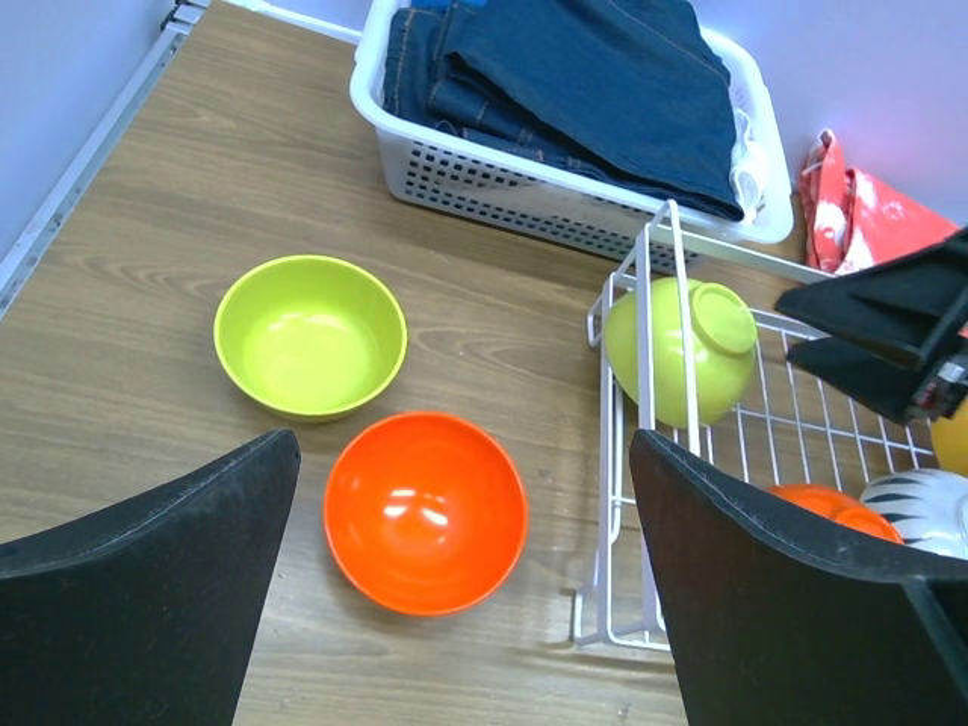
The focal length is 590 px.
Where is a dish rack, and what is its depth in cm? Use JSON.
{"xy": [794, 431], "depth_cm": 49.6}
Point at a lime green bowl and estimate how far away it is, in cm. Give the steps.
Position in the image: (307, 331)
Edges: (247, 272), (373, 398)
Size in pixels = sqrt((373 - 247)^2 + (398 - 272)^2) = 178 px
Physical size ≈ 10.9 cm
Distance from the camera = focal length * physical size / size in pixels = 590 * 10.9 / 178 = 36.1 cm
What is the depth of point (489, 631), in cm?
35.5
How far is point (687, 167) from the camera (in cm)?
43.3
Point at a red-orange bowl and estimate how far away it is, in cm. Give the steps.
Position in the image: (425, 502)
Edges: (353, 440), (498, 586)
Size in pixels = sqrt((498 - 353)^2 + (586 - 440)^2) = 206 px
Physical size ≈ 11.2 cm
Distance from the camera = focal length * physical size / size in pixels = 590 * 11.2 / 206 = 32.1 cm
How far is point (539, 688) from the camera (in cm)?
34.7
